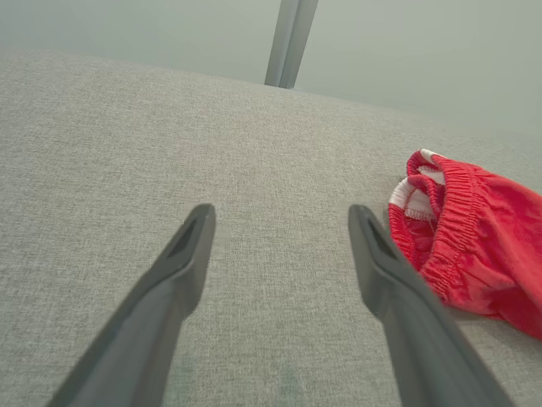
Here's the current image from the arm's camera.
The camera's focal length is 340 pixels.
Checking: how far is the point at 20,283 from my camera right now?
a. 0.155 m
b. 0.056 m
c. 0.033 m
d. 0.093 m
Answer: a.
Can you see whether the point at 156,158 or the point at 260,88 is farther from the camera?
a. the point at 260,88
b. the point at 156,158
Answer: a.
How much more depth does the point at 470,178 have than the point at 457,349?
a. 0.249 m
b. 0.077 m
c. 0.042 m
d. 0.138 m
Answer: d.
Next, the distance between the point at 156,158 and the point at 365,79.
a. 0.640 m
b. 1.073 m
c. 1.800 m
Answer: a.
Farther one, the point at 365,79 or the point at 127,66?
a. the point at 127,66
b. the point at 365,79
Answer: b.
How far is the point at 260,88 away from the point at 457,349?
a. 0.376 m
b. 0.690 m
Answer: a.
